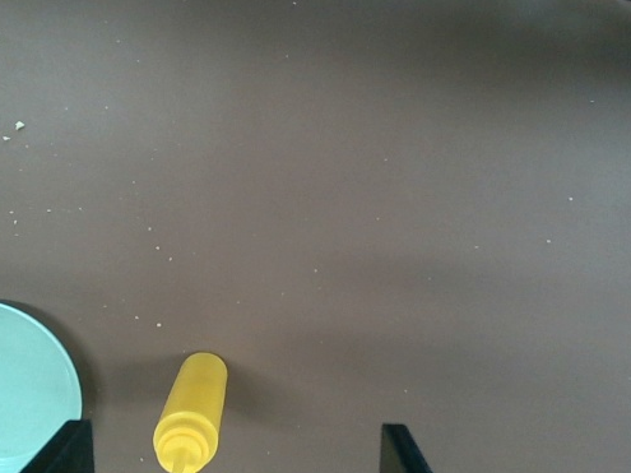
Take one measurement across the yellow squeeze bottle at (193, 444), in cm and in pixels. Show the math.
Real size ≈ 4.6 cm
Edges: (154, 444), (217, 445)
Size in pixels = √((217 − 154)² + (445 − 444)²) = 63 px
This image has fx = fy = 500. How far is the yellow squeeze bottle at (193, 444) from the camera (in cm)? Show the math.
Distance = focal length × real size ÷ size in pixels = 500 × 4.6 ÷ 63 = 36.5 cm
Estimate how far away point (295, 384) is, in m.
0.503
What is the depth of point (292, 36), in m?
0.452
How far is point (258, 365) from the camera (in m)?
0.500
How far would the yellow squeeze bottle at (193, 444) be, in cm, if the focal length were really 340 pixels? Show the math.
Distance = focal length × real size ÷ size in pixels = 340 × 4.6 ÷ 63 = 24.8 cm
